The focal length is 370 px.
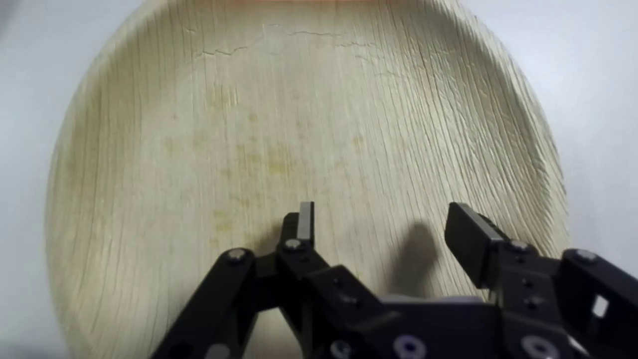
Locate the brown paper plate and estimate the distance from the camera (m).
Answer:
[309, 129], 0.189 m

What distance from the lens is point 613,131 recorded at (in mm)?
203

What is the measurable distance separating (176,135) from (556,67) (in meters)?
0.214

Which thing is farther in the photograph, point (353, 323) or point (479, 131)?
point (479, 131)

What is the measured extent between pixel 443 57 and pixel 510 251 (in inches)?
4.00

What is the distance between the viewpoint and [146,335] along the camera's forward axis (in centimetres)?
17.9

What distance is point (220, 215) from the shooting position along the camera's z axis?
18.8 centimetres

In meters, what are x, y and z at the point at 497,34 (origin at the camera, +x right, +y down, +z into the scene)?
(0.101, -0.084, 0.209)

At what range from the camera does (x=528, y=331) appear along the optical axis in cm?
7.9

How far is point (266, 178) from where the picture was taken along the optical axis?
18.8cm

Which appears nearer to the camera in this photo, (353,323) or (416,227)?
(353,323)

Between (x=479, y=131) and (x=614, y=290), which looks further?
(x=479, y=131)

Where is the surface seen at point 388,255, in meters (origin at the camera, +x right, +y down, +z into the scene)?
(0.034, 0.037, 0.181)

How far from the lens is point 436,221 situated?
18.2 cm

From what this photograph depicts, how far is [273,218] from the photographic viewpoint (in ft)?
0.609

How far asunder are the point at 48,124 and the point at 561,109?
287 millimetres

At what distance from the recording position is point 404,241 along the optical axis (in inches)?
7.16

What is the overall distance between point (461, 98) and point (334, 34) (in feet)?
0.241
